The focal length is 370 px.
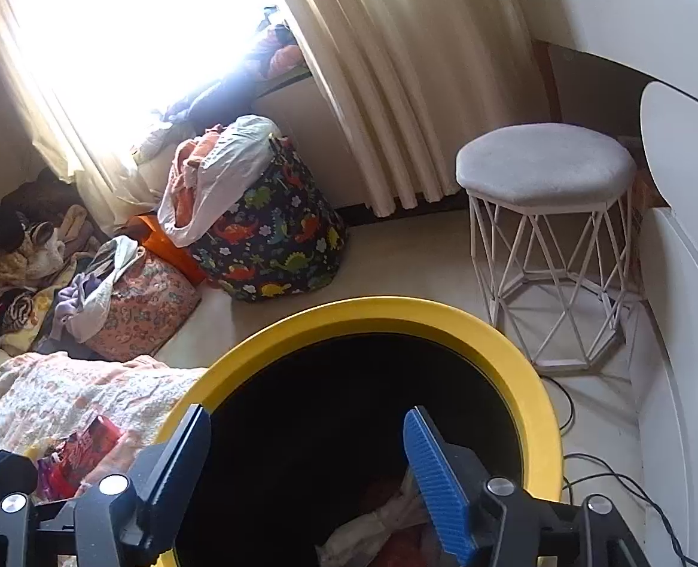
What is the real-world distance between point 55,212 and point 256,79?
1215 millimetres

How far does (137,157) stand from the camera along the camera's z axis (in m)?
1.499

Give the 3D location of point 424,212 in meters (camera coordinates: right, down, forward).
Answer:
(0.288, -0.268, 1.350)

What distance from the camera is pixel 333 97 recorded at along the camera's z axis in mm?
1018

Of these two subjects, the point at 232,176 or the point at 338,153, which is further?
the point at 338,153

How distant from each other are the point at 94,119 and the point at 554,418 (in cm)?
187.6

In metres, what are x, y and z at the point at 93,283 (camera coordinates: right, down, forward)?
(-0.996, -0.025, 1.188)

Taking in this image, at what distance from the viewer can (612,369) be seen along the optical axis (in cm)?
65.1

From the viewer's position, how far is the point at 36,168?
153.2 centimetres

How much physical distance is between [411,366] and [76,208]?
6.349ft

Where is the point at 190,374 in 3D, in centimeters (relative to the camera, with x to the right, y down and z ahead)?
(-16.3, 9.3, 34.7)

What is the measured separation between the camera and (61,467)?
9.20 inches

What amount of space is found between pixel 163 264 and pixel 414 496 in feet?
4.859

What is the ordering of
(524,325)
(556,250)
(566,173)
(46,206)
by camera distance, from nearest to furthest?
(566,173), (524,325), (556,250), (46,206)

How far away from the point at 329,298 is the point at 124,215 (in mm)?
1145

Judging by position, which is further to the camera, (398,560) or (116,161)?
(116,161)

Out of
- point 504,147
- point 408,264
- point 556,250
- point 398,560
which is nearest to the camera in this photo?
point 398,560

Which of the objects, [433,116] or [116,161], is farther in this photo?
[116,161]

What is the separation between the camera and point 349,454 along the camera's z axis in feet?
1.070

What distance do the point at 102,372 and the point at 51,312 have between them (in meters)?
1.376

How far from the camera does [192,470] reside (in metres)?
0.086

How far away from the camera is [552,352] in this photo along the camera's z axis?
0.741 m

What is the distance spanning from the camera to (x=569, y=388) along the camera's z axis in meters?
0.672
